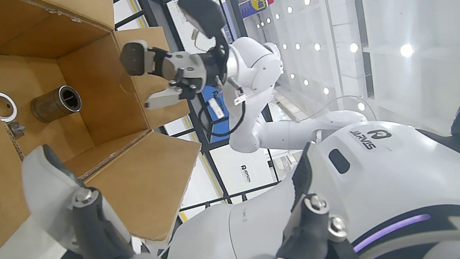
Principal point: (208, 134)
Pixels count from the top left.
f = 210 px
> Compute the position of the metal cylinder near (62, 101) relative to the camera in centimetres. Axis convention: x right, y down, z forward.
-25.4, -6.1, 35.6
